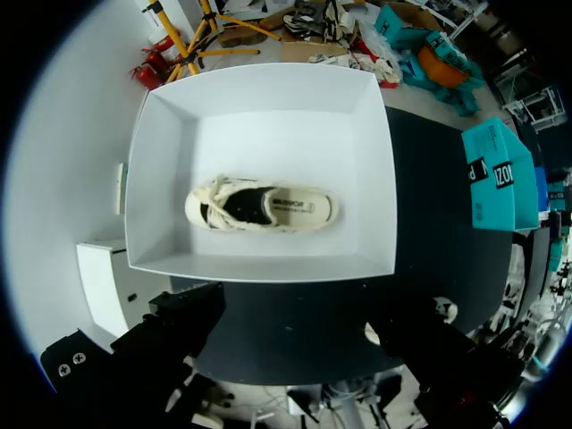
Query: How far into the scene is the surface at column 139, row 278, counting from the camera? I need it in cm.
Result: ~105.1 cm.
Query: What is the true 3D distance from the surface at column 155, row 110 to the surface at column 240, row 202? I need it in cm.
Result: ~24.9 cm.
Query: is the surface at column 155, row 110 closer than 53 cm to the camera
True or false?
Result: True.
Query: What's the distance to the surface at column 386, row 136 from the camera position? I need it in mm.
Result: ~211 mm.
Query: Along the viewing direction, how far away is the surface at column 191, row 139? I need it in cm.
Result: ~34.1 cm.
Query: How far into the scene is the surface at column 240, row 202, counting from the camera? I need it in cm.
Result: ~27.7 cm.
